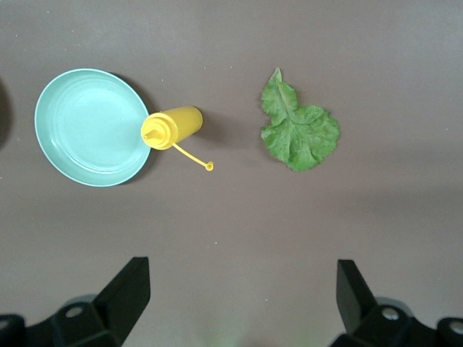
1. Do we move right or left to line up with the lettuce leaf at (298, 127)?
Compared with the jaws, the lettuce leaf at (298, 127) is off to the right.
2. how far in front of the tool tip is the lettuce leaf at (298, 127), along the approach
To be level with the lettuce leaf at (298, 127), the gripper must still advance 15 in.
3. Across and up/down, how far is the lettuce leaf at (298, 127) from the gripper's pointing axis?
The alignment correction needed for the lettuce leaf at (298, 127) in the end effector's frame is 3 in right and 2 in up.
